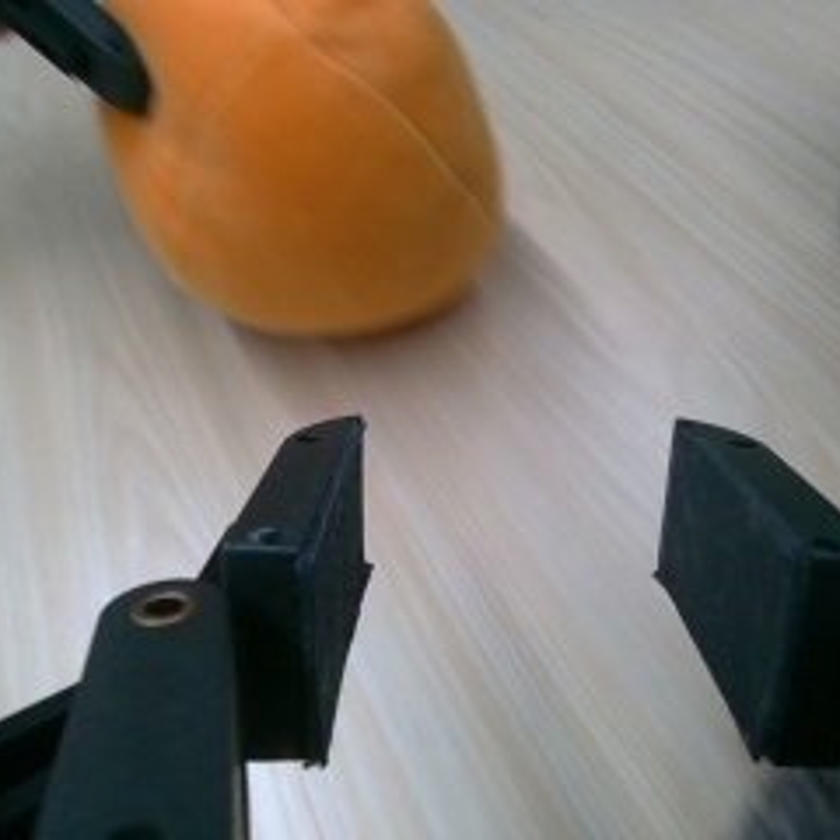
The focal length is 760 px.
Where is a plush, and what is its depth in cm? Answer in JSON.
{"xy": [302, 162], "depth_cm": 19.3}
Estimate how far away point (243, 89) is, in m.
0.185
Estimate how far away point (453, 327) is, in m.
0.275
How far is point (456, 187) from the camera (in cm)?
21.3
